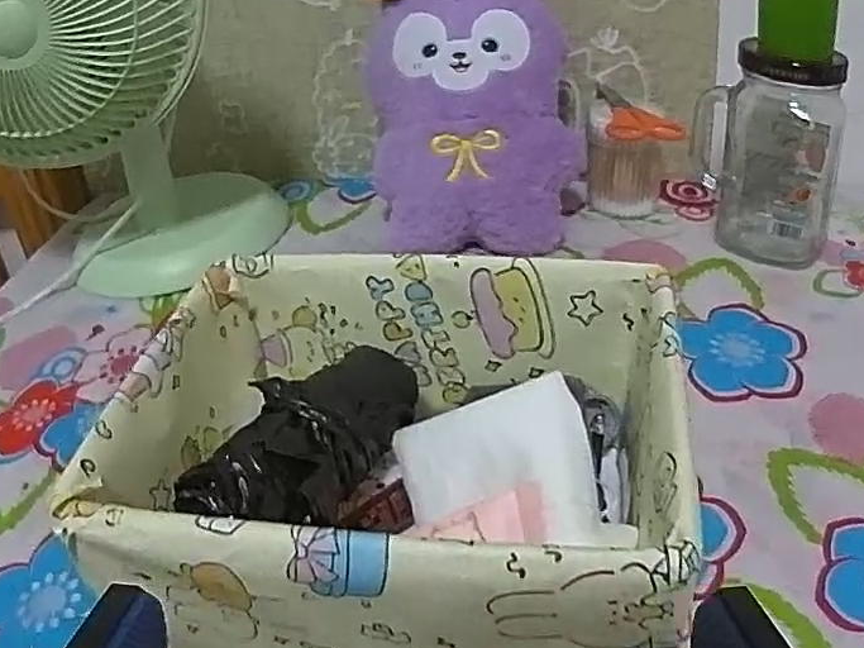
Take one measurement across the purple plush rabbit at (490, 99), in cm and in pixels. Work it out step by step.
Real size ≈ 12.2 cm
Endpoints: (375, 108), (557, 94)
Size in pixels = √((557 − 375)² + (108 − 94)²) = 183 px
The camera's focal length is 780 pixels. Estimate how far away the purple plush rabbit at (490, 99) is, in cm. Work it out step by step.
Distance = focal length × real size ÷ size in pixels = 780 × 12.2 ÷ 183 = 52.0 cm
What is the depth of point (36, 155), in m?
0.436
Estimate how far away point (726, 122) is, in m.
0.455
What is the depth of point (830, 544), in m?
0.299
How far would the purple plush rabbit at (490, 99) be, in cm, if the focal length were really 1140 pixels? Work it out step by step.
Distance = focal length × real size ÷ size in pixels = 1140 × 12.2 ÷ 183 = 76.0 cm
